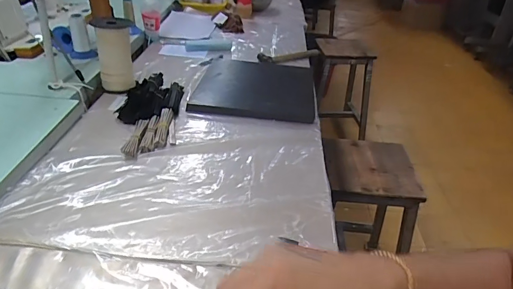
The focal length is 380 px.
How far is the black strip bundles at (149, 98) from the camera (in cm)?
87.3
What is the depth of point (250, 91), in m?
0.984
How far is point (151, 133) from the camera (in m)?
0.759
